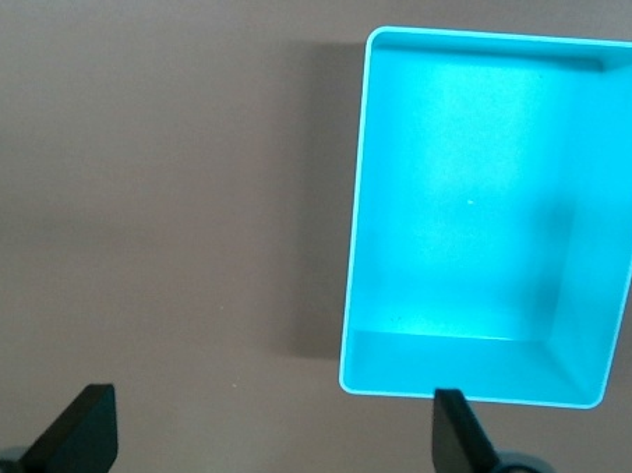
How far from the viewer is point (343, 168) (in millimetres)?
537

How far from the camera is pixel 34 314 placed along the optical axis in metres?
0.601

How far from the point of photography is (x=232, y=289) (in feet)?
1.915

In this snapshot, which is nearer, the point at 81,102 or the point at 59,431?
the point at 59,431

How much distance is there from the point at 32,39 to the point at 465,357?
52.5 cm

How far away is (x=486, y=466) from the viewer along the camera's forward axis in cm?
11.6

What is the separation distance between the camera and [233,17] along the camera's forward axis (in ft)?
1.624

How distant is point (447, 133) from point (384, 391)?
250 mm

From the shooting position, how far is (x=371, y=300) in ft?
1.905

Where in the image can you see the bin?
(362, 216)

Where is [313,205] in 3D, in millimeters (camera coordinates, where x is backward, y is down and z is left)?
(-551, -32, 3)

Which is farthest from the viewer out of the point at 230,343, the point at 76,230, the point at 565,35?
the point at 230,343

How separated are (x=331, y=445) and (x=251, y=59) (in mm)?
442

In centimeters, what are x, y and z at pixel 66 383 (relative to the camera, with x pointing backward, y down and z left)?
(-62.8, 16.8, 28.7)

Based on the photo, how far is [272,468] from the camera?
2.153 feet

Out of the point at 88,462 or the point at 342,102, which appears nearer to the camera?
the point at 88,462

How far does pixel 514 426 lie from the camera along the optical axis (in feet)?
2.054

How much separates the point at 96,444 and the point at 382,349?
442mm
